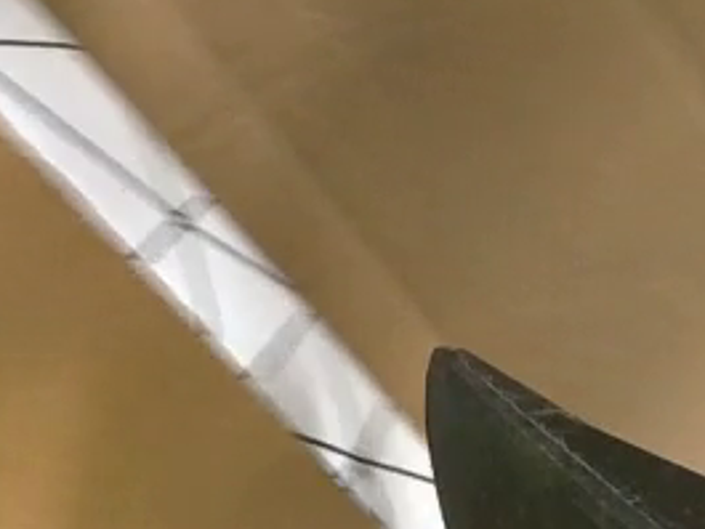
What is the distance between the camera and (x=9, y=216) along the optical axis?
13.1cm

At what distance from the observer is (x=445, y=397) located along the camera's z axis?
0.479ft

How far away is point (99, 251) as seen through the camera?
0.135m

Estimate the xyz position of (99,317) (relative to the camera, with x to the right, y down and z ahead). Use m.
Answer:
(-0.035, 0.007, 0.139)

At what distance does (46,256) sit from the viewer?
13.5 centimetres

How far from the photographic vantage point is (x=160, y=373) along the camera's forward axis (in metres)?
0.144

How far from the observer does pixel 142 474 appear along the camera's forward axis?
153mm

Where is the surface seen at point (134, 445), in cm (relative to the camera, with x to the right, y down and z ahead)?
(-3.2, 2.6, 15.0)

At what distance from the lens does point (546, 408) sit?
0.121 m

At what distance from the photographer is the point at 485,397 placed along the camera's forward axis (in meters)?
0.128

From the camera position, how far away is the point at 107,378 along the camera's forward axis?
0.144 meters
